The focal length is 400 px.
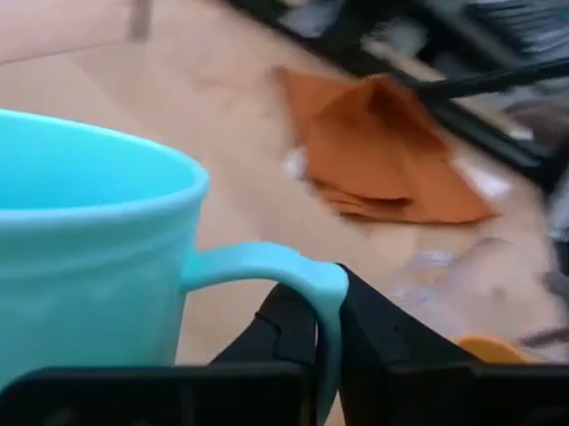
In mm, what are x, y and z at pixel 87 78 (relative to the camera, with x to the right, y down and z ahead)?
(-152, -104, 309)

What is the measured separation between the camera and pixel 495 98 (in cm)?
66.5

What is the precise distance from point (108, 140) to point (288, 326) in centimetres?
6.9

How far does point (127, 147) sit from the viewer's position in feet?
0.333

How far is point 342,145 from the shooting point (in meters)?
0.441

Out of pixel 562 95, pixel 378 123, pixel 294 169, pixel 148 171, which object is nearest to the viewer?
pixel 148 171

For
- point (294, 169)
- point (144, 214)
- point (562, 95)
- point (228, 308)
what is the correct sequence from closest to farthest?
point (144, 214) < point (228, 308) < point (294, 169) < point (562, 95)

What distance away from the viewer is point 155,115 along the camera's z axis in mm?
312

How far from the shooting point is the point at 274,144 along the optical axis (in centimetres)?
41.7

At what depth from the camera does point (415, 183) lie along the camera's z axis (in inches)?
17.97

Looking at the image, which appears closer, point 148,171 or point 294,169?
point 148,171

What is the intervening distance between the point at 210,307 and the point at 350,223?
0.192 meters

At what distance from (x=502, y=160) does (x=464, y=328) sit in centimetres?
33.4

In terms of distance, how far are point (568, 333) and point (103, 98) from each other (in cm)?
48.8

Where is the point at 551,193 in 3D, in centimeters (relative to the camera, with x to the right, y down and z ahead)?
(38.4, -2.8, 57.5)

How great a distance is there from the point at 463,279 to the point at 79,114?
0.368 m

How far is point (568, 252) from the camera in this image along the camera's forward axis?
0.504 meters

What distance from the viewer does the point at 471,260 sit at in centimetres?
42.1

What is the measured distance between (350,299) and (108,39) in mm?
442

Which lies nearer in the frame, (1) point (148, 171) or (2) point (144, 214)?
(2) point (144, 214)

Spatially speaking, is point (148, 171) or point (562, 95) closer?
point (148, 171)

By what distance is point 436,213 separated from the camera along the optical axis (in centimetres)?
43.8

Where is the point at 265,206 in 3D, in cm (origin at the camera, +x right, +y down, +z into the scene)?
(-1.4, -0.5, 29.7)
